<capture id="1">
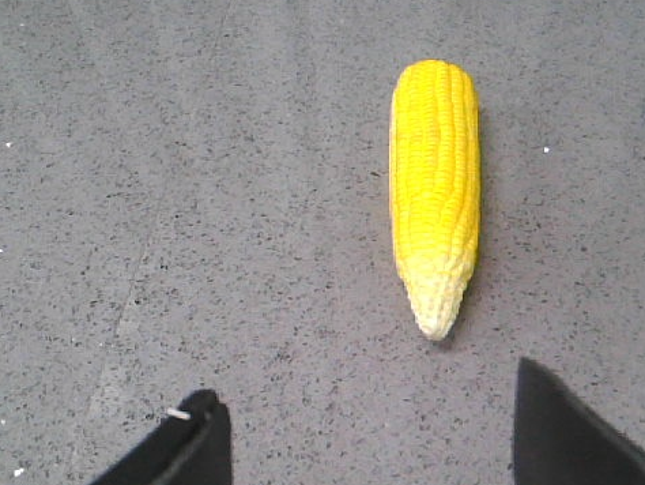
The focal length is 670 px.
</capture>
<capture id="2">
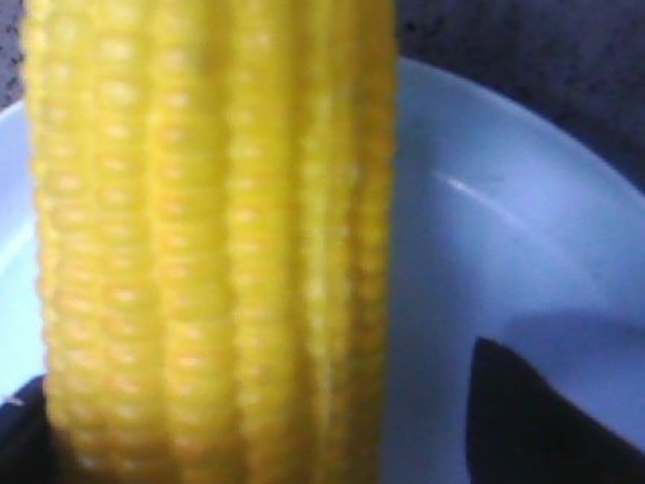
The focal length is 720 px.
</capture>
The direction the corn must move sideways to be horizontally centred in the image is right.
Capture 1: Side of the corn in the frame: right.
